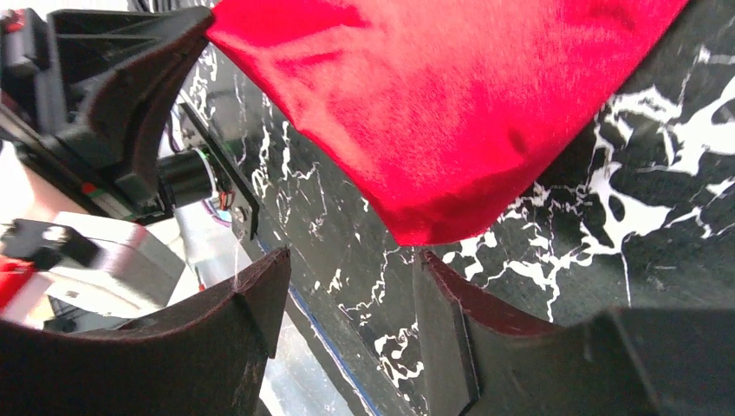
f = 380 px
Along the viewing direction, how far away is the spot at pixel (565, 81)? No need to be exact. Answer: 13 cm
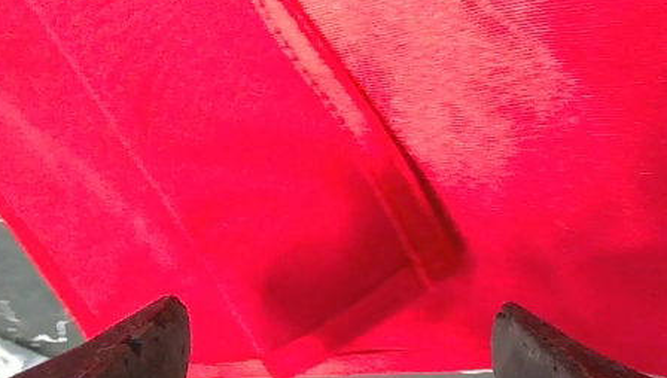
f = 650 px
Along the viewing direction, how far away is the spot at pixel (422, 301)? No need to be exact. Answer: 17 cm
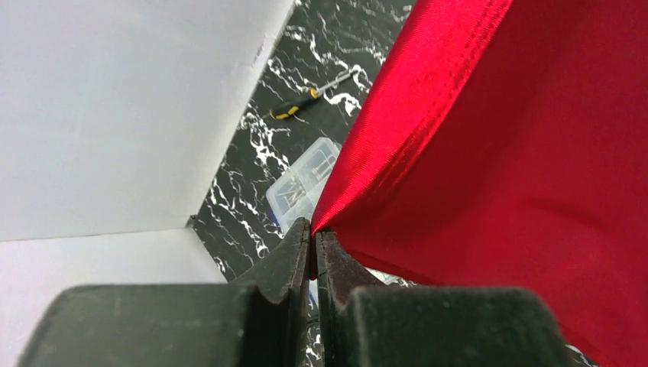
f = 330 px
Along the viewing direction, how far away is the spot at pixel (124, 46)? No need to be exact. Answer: 45 cm
